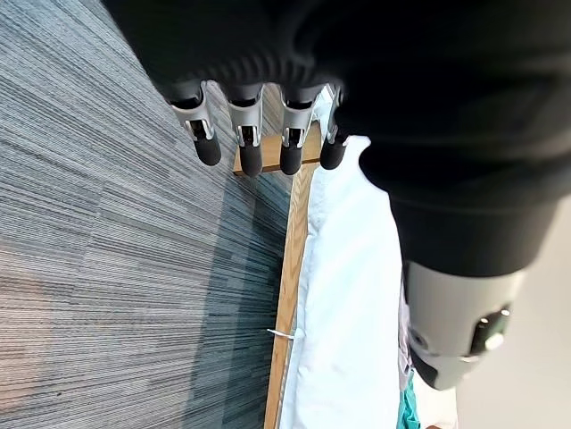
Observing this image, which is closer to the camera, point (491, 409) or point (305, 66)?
point (305, 66)

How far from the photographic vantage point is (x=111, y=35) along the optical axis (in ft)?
2.02

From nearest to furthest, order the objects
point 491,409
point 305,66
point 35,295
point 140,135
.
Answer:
point 305,66, point 35,295, point 140,135, point 491,409

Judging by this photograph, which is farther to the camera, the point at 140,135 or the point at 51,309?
the point at 140,135

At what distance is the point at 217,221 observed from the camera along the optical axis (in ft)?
2.89

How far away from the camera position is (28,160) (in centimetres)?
49.5

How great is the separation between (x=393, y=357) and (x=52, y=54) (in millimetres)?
905

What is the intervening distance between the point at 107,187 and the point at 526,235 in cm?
70.7

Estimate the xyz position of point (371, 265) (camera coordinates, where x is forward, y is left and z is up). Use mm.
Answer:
(671, -192, -85)

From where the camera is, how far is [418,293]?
9.3 cm

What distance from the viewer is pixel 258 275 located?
1056 millimetres

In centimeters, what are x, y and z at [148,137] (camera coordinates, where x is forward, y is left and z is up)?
(68.8, 35.2, 22.9)

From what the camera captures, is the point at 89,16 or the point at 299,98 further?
the point at 89,16

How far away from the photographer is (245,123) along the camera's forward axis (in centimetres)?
14.5

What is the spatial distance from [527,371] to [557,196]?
1.33 m

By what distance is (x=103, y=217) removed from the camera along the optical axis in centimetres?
59.9

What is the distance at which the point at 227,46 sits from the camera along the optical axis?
65 mm

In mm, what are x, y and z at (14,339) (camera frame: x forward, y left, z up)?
(481, 481, -188)

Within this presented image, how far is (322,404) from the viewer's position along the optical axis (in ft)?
2.09

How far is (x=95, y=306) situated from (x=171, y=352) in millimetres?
248

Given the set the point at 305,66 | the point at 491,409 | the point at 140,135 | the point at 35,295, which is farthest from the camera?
the point at 491,409

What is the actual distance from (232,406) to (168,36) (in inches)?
43.49

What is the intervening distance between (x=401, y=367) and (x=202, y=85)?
65.2 centimetres
